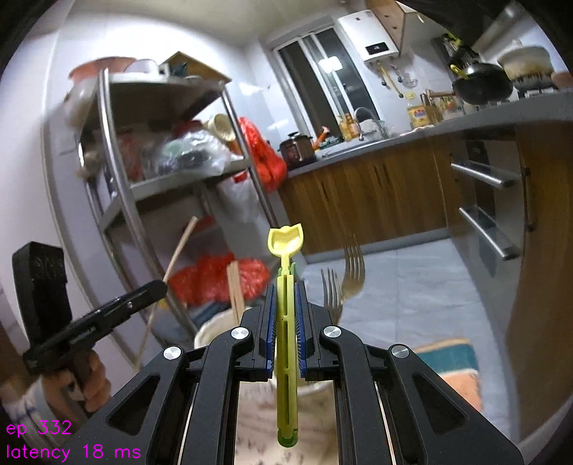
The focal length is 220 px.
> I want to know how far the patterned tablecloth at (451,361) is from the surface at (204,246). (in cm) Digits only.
88.7
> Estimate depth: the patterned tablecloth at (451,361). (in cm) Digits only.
17.5
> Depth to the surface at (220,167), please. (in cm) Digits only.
64.8
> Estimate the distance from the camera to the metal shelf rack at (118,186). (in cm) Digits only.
38.8
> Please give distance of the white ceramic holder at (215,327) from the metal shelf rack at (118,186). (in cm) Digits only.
40.3
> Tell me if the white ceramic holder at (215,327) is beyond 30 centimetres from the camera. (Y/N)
N.
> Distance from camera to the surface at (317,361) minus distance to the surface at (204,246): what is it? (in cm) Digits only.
-80.4
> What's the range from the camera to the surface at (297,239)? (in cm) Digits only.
15.4
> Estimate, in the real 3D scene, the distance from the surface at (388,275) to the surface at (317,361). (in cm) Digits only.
135.3
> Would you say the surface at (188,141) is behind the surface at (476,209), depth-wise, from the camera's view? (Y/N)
N.
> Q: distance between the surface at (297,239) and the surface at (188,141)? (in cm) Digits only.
55.9
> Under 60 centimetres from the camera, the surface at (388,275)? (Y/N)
N.
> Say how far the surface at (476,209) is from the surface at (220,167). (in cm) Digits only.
97.4
